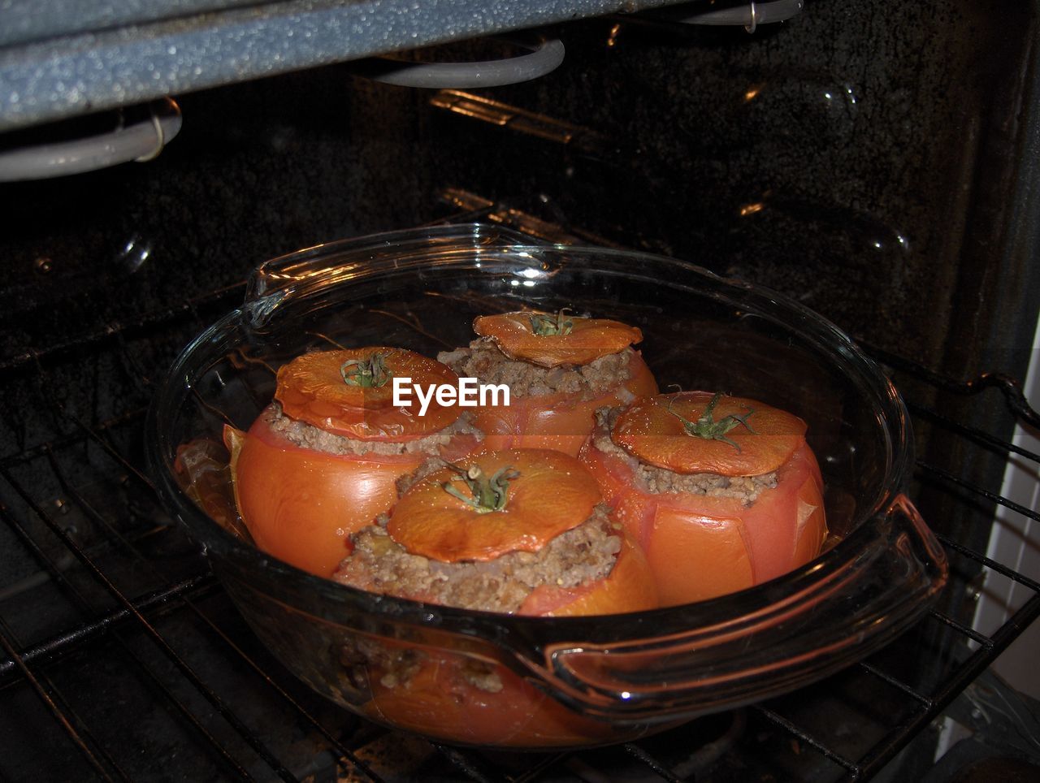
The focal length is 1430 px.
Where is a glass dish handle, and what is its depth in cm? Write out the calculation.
Location: (765, 631)
Edges: (575, 706), (943, 560)
Apparent size = sqrt((943 - 575)^2 + (706 - 560)^2) = 396 px
Actual size ≈ 10.6 cm
Depth = focal length * actual size / apparent size = 1430 * 10.6 / 396 = 38.3 cm
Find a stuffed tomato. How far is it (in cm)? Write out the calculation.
Location: (491, 568)
Edges: (419, 730), (560, 452)
Apparent size = sqrt((560 - 419)^2 + (730 - 452)^2) = 312 px
Actual size ≈ 9.2 cm
Depth = focal length * actual size / apparent size = 1430 * 9.2 / 312 = 42.2 cm
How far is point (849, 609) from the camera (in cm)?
39.4
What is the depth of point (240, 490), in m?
0.494
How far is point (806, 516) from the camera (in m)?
0.470
